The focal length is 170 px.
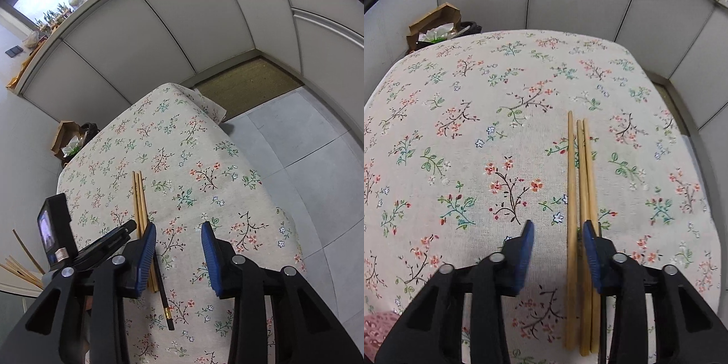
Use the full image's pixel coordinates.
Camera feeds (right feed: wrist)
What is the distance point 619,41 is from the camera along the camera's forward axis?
21.48 inches

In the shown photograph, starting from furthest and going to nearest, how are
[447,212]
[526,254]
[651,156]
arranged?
[651,156] > [447,212] > [526,254]

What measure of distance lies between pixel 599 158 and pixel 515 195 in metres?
0.089

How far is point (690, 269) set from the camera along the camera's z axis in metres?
0.125

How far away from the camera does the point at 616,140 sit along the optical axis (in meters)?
0.177

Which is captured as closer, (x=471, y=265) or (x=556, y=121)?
(x=471, y=265)

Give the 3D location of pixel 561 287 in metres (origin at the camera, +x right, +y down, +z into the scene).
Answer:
(0.011, 0.086, 0.122)

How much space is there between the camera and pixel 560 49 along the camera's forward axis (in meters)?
0.233

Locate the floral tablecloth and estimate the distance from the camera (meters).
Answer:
[462, 140], 0.161 meters

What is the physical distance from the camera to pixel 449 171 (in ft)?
0.489

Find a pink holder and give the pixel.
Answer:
[364, 328]

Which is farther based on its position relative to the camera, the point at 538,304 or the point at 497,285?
the point at 538,304

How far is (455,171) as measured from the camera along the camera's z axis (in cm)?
15.0

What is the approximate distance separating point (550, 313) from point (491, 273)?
0.085 m

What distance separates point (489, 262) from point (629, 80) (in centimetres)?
29.7

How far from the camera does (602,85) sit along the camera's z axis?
207 mm

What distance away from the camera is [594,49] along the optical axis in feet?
0.801

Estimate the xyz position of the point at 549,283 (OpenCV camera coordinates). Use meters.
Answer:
(0.001, 0.082, 0.123)

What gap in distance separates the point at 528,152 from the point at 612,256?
119 millimetres
